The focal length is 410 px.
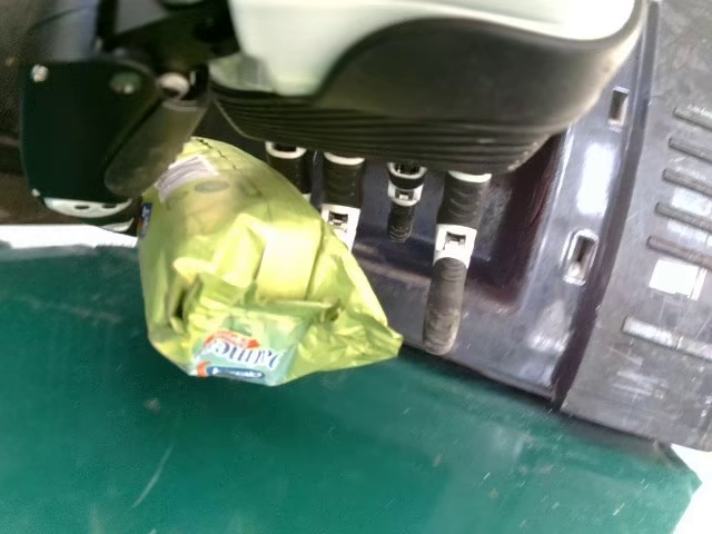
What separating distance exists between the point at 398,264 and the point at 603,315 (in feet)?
0.408

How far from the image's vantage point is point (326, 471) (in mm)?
106

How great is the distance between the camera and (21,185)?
0.624 ft

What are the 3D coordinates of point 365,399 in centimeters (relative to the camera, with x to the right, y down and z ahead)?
(-0.3, 6.8, 16.5)

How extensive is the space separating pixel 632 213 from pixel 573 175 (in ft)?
0.154

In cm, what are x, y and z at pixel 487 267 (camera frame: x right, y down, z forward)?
(7.0, 1.6, 24.0)

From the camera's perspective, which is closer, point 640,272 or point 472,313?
point 640,272

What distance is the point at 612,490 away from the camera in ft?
0.423

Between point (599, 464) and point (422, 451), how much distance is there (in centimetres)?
9.3

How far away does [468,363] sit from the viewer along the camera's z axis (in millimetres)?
224

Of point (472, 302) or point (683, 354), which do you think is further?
point (472, 302)

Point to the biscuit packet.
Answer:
[245, 267]

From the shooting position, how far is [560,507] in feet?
0.367

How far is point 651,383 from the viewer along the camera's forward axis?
0.163 m

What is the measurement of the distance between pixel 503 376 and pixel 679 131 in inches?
6.53

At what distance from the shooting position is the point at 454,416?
17.3cm

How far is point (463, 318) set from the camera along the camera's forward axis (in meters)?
0.227

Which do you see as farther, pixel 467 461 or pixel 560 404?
pixel 560 404
